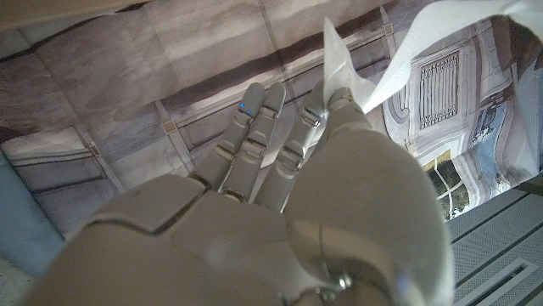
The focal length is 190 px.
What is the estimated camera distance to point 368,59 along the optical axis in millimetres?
503

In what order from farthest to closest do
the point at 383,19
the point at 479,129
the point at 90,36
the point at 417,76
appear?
the point at 479,129
the point at 417,76
the point at 383,19
the point at 90,36

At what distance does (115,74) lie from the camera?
40.2 centimetres

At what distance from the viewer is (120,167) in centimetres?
45.1

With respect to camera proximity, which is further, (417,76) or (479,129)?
(479,129)

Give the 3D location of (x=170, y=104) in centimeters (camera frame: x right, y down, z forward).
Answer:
(-24.0, -11.7, 43.2)

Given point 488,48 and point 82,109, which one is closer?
point 82,109

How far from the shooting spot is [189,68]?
425mm

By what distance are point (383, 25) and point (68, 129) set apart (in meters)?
0.800

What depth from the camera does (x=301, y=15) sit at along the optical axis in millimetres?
465

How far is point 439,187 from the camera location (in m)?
0.671

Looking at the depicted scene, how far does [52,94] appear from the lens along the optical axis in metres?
0.398

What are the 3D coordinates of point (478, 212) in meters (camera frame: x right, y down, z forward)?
(1.641, 0.397, 1.518)

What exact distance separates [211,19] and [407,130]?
64.3 cm

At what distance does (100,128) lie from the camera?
42.5cm

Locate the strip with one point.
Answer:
(361, 81)

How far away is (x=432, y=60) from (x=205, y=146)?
68.4 centimetres

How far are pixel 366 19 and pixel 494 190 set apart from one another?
79.5 cm
